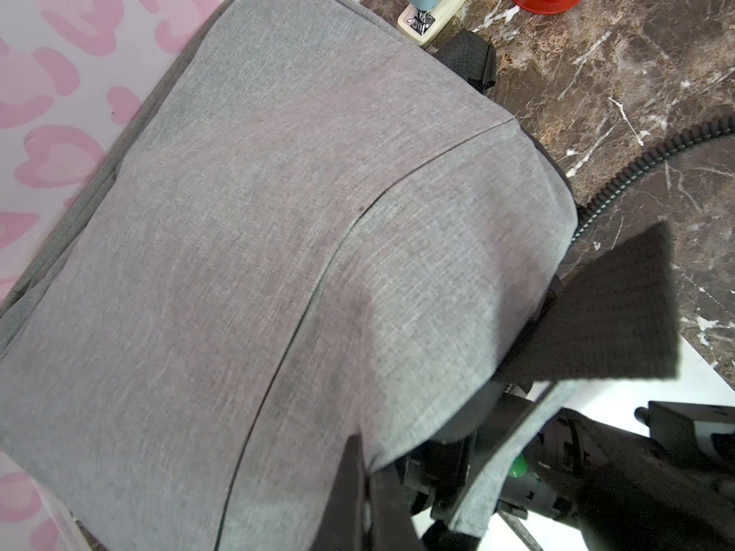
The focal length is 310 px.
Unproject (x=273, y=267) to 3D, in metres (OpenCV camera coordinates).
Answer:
(-0.042, -0.004, 0.137)

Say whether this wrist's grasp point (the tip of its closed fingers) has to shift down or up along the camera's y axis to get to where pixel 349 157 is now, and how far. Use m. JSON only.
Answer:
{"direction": "up", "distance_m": 0.104}

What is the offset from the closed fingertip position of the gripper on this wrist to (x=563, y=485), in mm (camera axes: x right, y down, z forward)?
(97, 47, 57)

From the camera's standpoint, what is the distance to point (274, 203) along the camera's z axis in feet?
0.482

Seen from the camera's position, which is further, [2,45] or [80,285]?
[2,45]

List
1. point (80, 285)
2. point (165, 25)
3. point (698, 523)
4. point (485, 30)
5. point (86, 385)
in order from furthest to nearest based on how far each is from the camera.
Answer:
point (485, 30) > point (165, 25) > point (80, 285) > point (86, 385) > point (698, 523)

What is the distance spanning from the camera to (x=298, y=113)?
0.195 meters

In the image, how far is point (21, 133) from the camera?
0.906 ft

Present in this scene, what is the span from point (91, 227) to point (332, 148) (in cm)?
17.3

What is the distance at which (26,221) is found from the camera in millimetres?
339

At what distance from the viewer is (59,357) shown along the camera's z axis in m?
0.174

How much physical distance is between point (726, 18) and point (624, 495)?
1.443ft

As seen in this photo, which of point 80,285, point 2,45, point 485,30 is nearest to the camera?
point 80,285

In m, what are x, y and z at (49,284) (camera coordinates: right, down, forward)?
(-0.203, 0.005, 0.196)

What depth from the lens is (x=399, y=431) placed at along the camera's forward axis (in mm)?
99

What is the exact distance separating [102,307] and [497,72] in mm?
379

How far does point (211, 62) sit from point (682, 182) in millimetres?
435

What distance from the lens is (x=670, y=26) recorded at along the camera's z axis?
30.4 cm

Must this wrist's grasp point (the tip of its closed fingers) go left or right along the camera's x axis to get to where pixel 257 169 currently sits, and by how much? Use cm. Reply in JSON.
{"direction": "left", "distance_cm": 5.9}

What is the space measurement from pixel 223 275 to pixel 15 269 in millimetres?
423

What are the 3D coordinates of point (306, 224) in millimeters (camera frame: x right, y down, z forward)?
(-27, -21, 136)

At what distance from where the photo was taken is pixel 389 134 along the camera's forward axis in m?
0.156

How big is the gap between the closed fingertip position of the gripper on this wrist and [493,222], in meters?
0.092

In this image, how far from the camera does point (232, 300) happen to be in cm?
14.1

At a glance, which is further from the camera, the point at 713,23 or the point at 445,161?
the point at 713,23

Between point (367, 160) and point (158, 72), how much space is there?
0.305 m

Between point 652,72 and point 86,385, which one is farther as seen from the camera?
point 652,72
